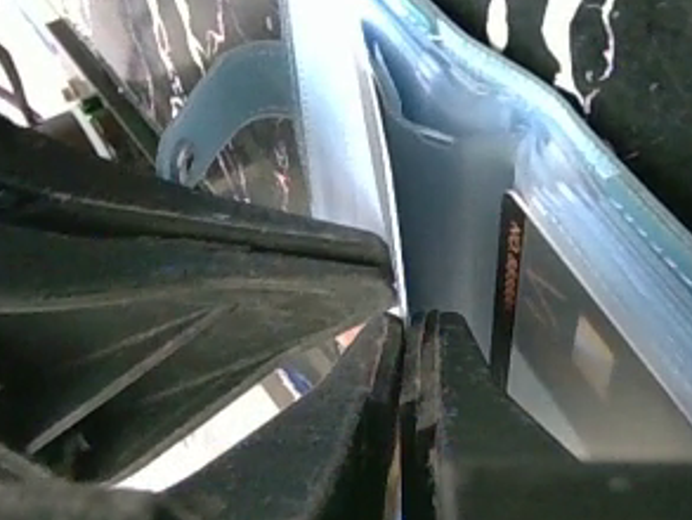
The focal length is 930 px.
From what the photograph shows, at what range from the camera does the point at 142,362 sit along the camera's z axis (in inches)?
7.41

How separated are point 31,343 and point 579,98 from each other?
0.12m

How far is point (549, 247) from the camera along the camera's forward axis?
143 mm

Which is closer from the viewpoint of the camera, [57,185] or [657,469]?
[657,469]

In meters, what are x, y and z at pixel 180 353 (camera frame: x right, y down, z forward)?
(-0.034, 0.019, 0.199)

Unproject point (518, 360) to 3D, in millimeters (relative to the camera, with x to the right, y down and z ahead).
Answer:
(32, 18, 170)

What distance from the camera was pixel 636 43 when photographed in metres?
0.11

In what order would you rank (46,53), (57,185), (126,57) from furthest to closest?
1. (46,53)
2. (126,57)
3. (57,185)

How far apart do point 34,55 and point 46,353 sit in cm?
50.4

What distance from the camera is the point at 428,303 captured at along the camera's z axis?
7.52 inches

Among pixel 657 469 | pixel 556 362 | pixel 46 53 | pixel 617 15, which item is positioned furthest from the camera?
pixel 46 53

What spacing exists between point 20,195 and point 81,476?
62 mm

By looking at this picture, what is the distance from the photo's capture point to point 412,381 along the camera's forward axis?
4.42 inches

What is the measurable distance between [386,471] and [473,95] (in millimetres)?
77

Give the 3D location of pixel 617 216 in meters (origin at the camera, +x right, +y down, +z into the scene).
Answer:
(0.037, -0.006, 0.124)

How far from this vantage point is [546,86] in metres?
0.13

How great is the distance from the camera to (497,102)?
13.9cm

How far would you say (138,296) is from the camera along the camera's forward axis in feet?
0.57

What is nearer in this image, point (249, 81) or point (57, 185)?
point (57, 185)

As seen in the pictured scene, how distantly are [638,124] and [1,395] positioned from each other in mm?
130

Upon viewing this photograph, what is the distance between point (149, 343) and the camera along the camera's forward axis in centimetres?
19.0

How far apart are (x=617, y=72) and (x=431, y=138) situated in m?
0.05

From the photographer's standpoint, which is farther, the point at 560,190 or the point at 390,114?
the point at 390,114
